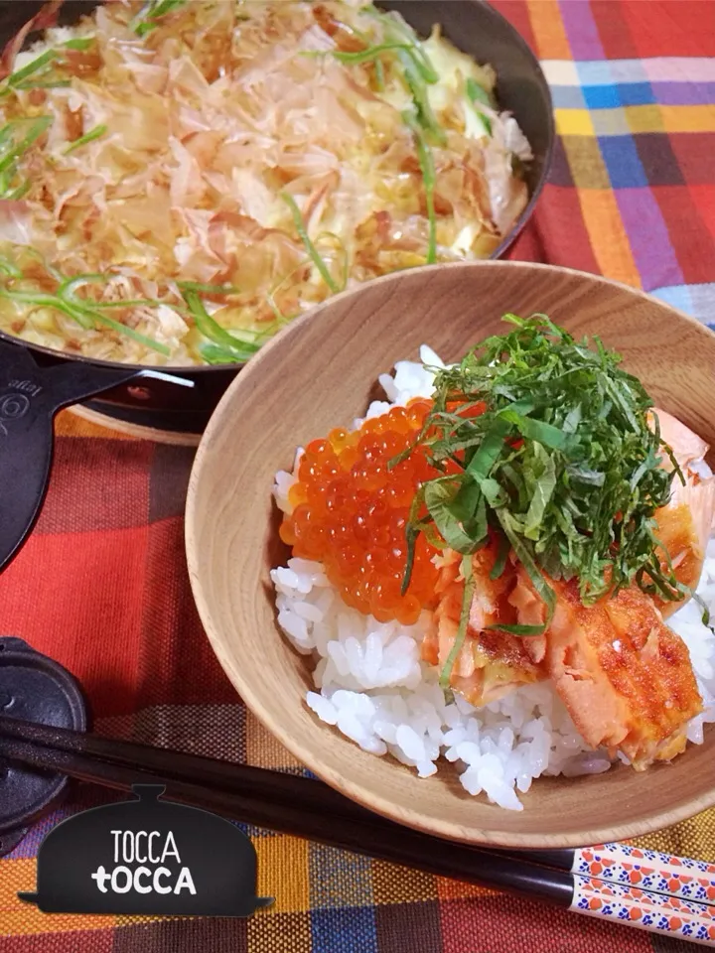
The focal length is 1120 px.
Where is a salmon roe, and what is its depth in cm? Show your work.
Position in the image: (365, 514)
Opposite edges: (363, 423), (377, 619)
Size in the image = sqrt((377 - 363)**2 + (619 - 423)**2) = 196 px
Physical size ~ 4.5 cm
Depth = focal length * physical size / size in the image = 1120 * 4.5 / 196 = 25.7 cm
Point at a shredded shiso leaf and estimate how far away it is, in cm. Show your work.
Position in the image: (545, 466)
Opposite edges: (480, 346), (614, 594)
Size in the image = sqrt((614 - 480)**2 + (594 - 346)**2) = 282 px
Physical size ~ 6.0 cm
Depth = focal length * physical size / size in the image = 1120 * 6.0 / 282 = 23.8 cm
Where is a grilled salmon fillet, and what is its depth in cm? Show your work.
Position in the image: (615, 668)
Opposite edges: (519, 567), (684, 746)
Size in the image = sqrt((684 - 519)**2 + (746 - 567)**2) = 243 px
Physical size ~ 5.1 cm
Depth = focal length * physical size / size in the image = 1120 * 5.1 / 243 = 23.5 cm
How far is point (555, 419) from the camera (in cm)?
23.5
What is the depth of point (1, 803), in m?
0.281
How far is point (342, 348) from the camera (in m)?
0.281
